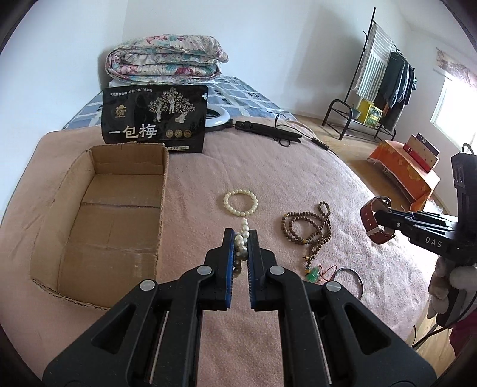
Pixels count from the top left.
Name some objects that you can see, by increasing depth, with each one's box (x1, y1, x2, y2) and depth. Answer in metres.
brown bead necklace: [281, 201, 331, 274]; 0.278 m
black snack bag: [101, 85, 208, 153]; 0.347 m
black hair straightener: [234, 121, 302, 143]; 0.537 m
folded floral quilt: [105, 35, 228, 84]; 0.807 m
yellow box: [357, 99, 382, 127]; 1.678 m

